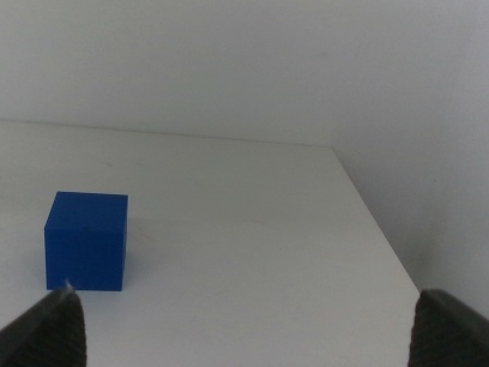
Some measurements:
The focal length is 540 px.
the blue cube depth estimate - 36.3 centimetres
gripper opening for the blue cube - 5.3 centimetres
